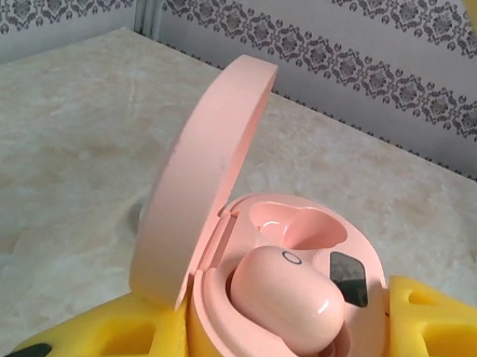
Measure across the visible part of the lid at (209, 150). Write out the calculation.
Real size ≈ 5.0 cm
Endpoints: (143, 295), (252, 57)
Size in pixels = √((252 - 143)² + (295 - 57)²) = 262 px
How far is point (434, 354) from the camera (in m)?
0.07
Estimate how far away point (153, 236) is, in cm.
6.8
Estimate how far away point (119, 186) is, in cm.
45.7
